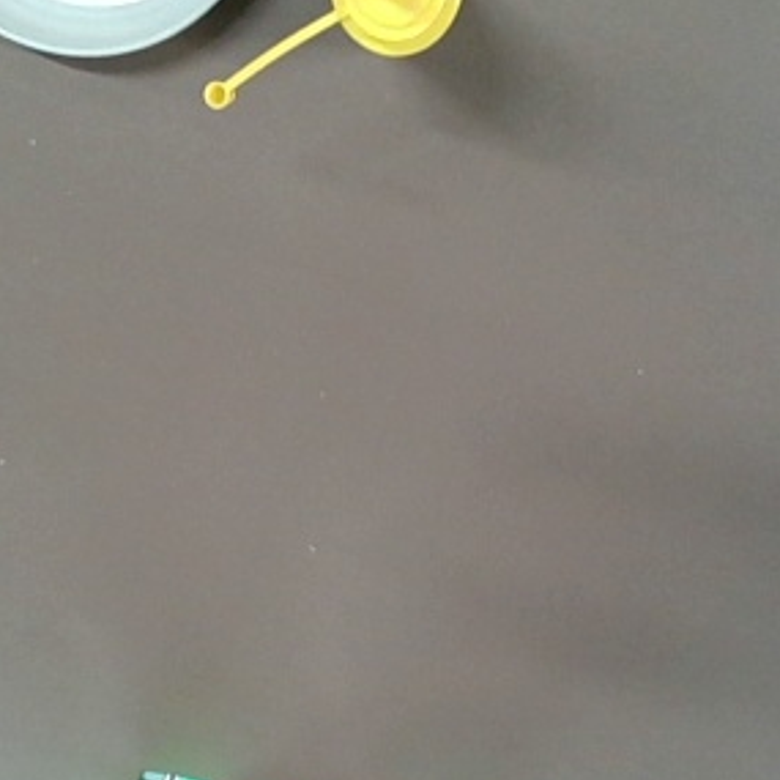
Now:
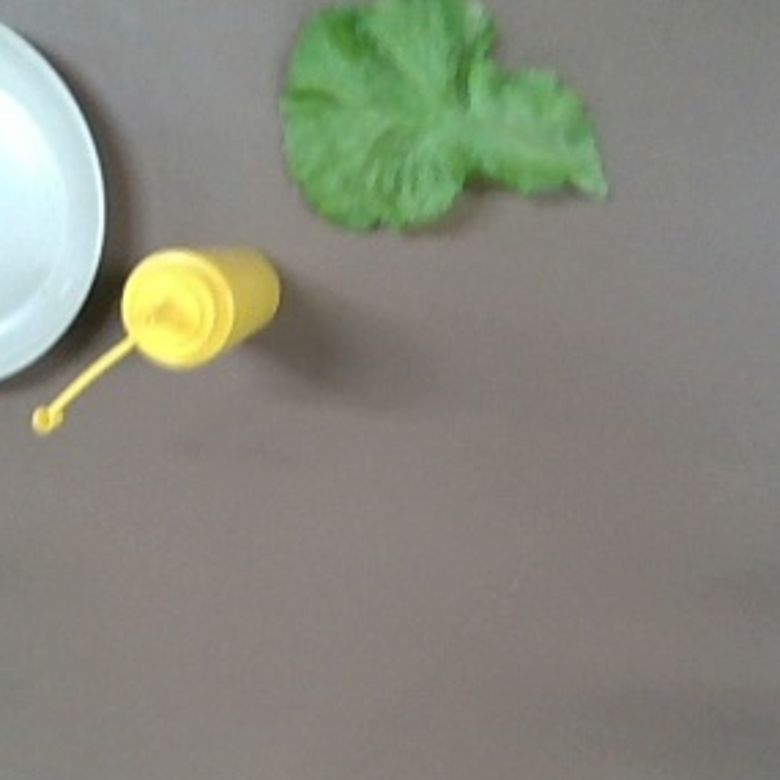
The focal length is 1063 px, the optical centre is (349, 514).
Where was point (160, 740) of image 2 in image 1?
[233, 482]
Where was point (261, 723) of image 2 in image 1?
[344, 480]
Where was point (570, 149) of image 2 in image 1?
out of view
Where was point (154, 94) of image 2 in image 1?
out of view
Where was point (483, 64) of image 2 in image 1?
out of view
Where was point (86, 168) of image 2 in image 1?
out of view
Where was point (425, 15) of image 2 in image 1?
out of view
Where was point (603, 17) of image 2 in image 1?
out of view
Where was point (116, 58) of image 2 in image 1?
out of view
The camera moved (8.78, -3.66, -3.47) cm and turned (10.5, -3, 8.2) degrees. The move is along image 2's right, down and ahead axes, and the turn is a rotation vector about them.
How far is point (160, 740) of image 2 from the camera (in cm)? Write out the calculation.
Match in image 1: (233, 482)
Lens distortion: small
Without the rotation = (233, 482) rotated by (-10.5, 3, -8.2) degrees = (299, 690)
Shift in x = 299 - 160 = 139 px
Pixels from centre = 299 - 349 = -50 px
Depth = (focal length × move right - pixels from centre × move ahead) / shift = (1063 × 8.78 - (-50) × (-3.47)) / 139 = (9333.14 - 173.5) / 139 = 9159.64 / 139 = 65.9 cm
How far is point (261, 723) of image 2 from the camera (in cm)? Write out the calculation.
Match in image 1: (344, 480)
Lens distortion: small
Without the rotation = (344, 480) rotated by (-10.5, 3, -8.2) degrees = (409, 673)
Shift in x = 409 - 261 = 148 px
Pixels from centre = 409 - 349 = 60 px
Depth = (focal length × move right - pixels from centre × move ahead) / shift = (1063 × 8.78 - 60 × (-3.47)) / 148 = (9333.14 - (-208.2)) / 148 = 9541.34 / 148 = 64.5 cm
